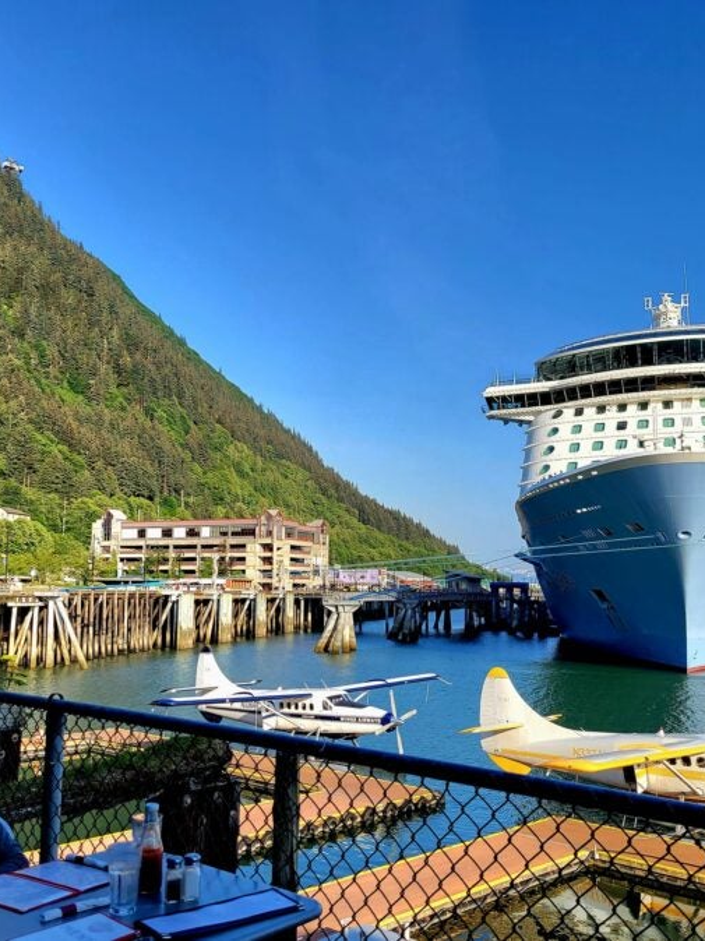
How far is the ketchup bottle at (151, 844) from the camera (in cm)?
269.1
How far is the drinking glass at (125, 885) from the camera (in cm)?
260.5
